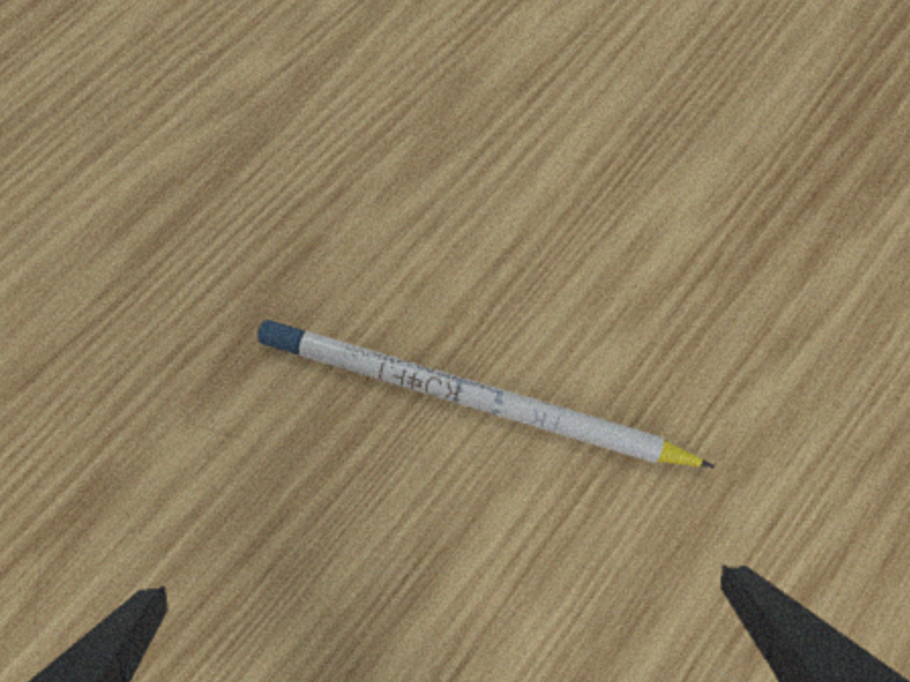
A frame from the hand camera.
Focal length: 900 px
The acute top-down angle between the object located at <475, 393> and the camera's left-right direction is 18 degrees.
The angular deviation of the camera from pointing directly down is 26 degrees.
